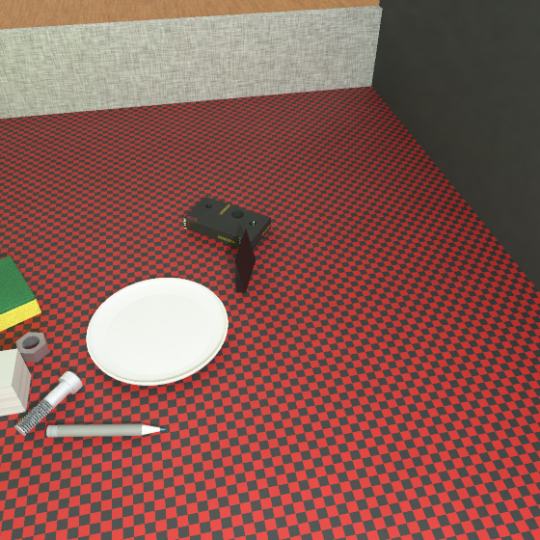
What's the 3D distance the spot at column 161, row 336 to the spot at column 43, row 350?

~0.14 m

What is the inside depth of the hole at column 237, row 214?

~0.01 m

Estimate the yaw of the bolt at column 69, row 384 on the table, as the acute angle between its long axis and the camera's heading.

~31 degrees

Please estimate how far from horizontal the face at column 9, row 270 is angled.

~0 degrees

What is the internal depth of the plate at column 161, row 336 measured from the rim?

~0.01 m

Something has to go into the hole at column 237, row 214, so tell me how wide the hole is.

~0.02 m

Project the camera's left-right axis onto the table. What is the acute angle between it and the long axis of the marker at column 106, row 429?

~1 degree

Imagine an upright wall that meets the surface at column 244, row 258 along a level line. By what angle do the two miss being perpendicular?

~77 degrees

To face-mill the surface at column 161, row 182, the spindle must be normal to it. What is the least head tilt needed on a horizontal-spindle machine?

~90 degrees

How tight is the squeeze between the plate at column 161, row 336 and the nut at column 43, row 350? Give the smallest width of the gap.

~0.05 m

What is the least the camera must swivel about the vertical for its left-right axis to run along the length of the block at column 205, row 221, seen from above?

~27 degrees

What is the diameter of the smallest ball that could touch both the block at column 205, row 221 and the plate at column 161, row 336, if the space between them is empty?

~0.10 m

